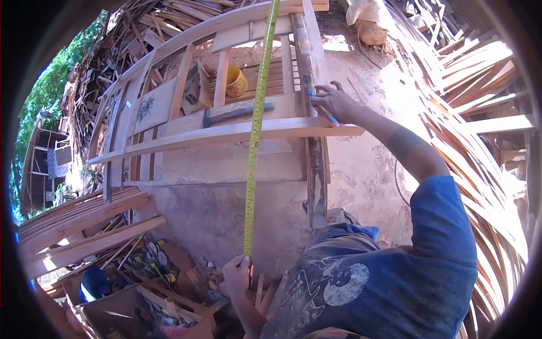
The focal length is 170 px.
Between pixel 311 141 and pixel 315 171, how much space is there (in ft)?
0.326

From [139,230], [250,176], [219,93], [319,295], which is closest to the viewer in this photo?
[319,295]

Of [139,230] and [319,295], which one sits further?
[139,230]

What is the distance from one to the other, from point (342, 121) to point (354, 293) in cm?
35.7

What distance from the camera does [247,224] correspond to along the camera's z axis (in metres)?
0.417

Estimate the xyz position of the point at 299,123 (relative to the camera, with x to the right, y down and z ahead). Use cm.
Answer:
(8.0, -17.2, 56.7)

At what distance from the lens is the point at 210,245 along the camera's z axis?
1508 millimetres

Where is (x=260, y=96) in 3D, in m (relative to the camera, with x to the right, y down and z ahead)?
(-0.032, -0.166, 0.345)

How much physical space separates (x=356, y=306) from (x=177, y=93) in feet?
3.691

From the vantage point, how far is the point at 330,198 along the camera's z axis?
53.48 inches

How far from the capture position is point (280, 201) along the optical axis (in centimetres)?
126.1

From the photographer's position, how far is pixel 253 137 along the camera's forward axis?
36.6cm

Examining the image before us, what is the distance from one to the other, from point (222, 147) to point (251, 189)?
0.361 meters

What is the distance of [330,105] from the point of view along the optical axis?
15.31 inches

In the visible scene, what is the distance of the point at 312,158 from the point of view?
56.0cm

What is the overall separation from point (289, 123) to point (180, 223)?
1654 millimetres

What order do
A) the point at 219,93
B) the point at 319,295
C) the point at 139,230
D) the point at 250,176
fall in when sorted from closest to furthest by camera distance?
the point at 319,295, the point at 250,176, the point at 219,93, the point at 139,230

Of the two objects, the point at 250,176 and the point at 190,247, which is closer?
the point at 250,176

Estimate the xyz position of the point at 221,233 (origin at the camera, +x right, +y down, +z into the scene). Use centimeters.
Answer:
(-50.2, 53.8, 148.2)

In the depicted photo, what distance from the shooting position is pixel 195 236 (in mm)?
1542

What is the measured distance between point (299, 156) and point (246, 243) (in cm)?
33.5

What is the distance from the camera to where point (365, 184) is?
1.270 meters

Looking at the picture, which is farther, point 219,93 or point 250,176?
point 219,93
